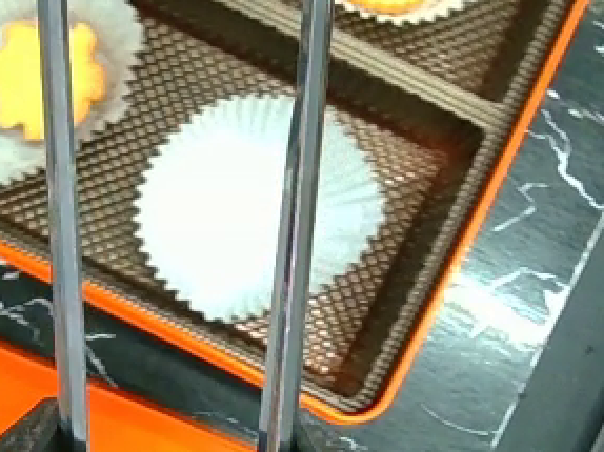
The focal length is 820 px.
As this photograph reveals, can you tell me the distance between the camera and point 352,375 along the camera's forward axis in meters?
0.273

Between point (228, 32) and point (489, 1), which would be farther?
point (489, 1)

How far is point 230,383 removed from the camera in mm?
299

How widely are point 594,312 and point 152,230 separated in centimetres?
17.5

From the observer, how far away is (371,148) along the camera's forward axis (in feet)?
0.991

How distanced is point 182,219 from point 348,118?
7.4cm

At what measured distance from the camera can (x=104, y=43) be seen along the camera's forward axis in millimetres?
287

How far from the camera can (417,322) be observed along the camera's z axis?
0.255 m

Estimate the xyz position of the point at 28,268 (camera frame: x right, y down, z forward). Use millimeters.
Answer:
(-83, 12, 241)

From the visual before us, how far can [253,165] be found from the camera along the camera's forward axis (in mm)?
272

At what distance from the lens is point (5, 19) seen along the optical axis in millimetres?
284

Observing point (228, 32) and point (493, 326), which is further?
point (493, 326)

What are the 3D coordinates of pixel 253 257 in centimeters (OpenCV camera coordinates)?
(-1.6, 1.1, 26.9)

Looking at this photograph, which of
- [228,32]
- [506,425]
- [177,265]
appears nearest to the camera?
[177,265]

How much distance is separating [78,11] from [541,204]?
0.595ft

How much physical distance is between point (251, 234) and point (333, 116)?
0.048 m

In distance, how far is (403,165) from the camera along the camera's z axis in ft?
0.995

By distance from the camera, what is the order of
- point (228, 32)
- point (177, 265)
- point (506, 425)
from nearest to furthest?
point (177, 265), point (228, 32), point (506, 425)

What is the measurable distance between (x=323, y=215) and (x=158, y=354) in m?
0.078

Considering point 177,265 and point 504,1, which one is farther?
point 504,1

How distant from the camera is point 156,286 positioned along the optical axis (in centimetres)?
28.1

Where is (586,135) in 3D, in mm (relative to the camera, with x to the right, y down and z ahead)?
(103, -32, 322)

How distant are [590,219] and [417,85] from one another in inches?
3.78
